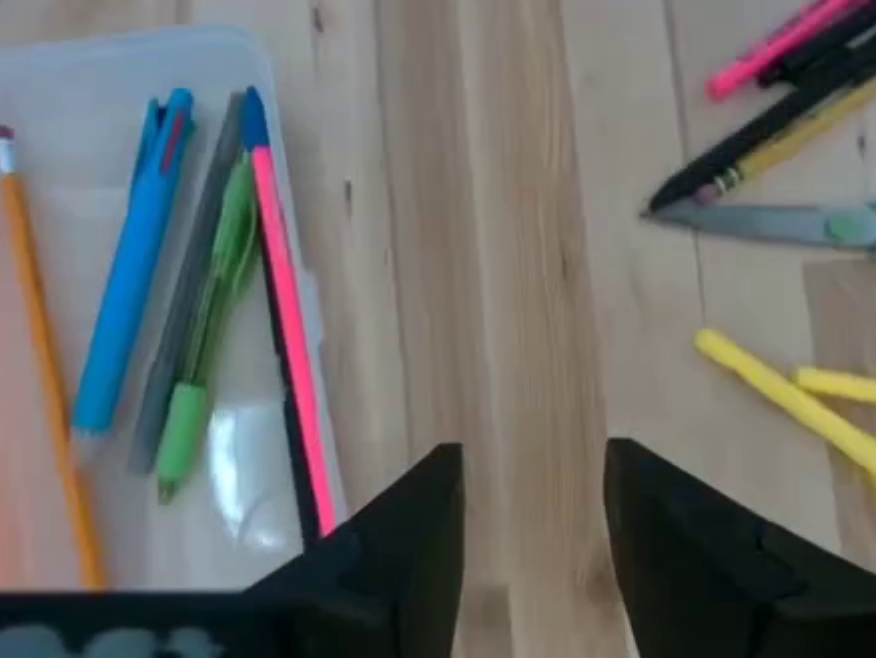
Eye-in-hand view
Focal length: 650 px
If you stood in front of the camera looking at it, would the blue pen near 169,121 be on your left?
no
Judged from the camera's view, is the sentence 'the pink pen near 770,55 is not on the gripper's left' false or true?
true
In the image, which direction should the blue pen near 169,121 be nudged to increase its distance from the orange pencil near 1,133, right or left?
right
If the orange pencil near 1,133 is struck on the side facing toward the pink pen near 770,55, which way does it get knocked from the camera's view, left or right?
left
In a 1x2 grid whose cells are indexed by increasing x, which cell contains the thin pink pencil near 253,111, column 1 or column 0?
column 0
